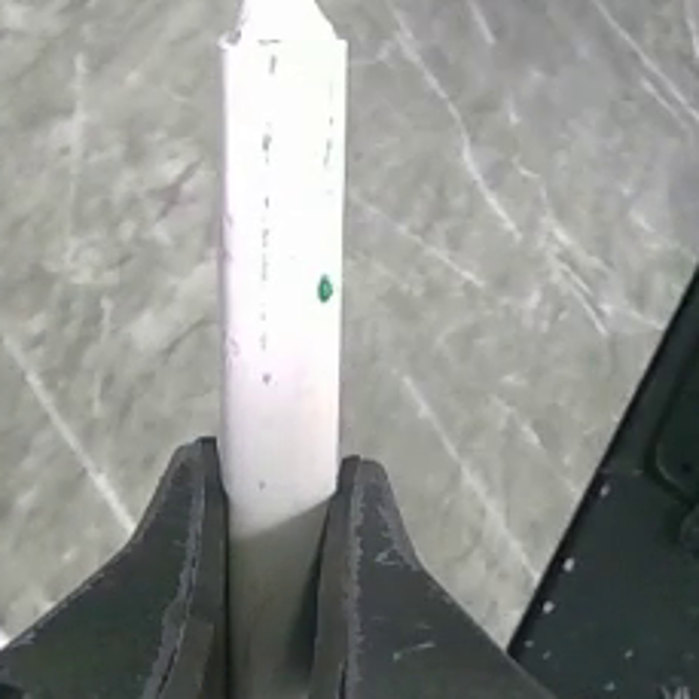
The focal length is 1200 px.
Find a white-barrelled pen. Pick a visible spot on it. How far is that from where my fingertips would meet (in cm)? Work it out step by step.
Where the fingertips would meet: pixel (299, 482), depth ≈ 14.9 cm
White-barrelled pen: pixel (279, 50), depth ≈ 10.7 cm
Ahead = object depth - fingertip depth = 10.7 - 14.9 = -4.2 cm
Right of the fingertips ≈ 0.0 cm
Down from the fingertips ≈ -4.4 cm
Total distance = √(ahead² + right² + down²) = √((-4.2)² + 0.0² + (-4.4)²) = 6.1 cm
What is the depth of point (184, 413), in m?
0.426
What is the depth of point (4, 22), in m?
0.462
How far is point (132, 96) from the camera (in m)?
0.471
